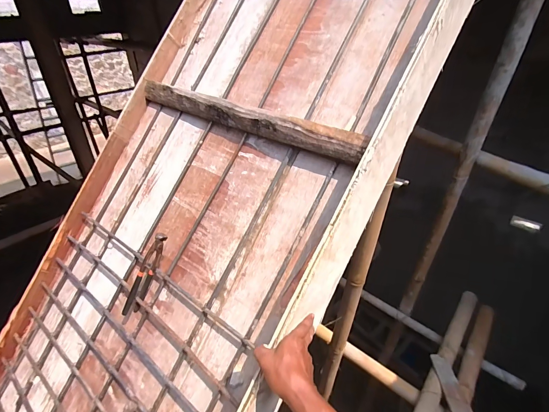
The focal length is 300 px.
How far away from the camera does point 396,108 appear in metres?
0.55

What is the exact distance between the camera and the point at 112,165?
40.91 inches

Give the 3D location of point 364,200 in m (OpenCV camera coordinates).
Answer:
(0.173, -0.011, 0.580)

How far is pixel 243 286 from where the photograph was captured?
681mm

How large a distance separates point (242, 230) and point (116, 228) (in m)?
0.45

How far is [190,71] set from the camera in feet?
3.36

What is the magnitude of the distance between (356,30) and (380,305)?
1.96 metres

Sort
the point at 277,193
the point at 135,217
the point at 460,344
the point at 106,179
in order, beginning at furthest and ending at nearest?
1. the point at 460,344
2. the point at 106,179
3. the point at 135,217
4. the point at 277,193

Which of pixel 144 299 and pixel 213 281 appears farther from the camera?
pixel 144 299

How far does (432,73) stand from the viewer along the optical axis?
0.65 m

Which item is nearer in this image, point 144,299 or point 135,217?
point 144,299

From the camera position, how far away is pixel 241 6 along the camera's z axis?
3.331 feet

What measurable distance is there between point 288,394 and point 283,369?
3.1 centimetres

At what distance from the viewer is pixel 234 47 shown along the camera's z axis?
3.118 feet

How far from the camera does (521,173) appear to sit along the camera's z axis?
128.1 centimetres

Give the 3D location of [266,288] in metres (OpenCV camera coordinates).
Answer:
(-0.018, 0.177, 0.654)

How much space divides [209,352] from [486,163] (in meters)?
1.44

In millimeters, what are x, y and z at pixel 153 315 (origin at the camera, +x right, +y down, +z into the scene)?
(-305, 277, 768)

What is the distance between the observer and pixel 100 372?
812 mm

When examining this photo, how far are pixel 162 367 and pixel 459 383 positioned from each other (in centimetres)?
147.3

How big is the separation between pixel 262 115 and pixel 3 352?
113.1cm

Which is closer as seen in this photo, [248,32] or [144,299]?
[144,299]

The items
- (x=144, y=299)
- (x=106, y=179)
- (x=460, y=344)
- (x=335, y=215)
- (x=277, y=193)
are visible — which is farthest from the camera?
(x=460, y=344)
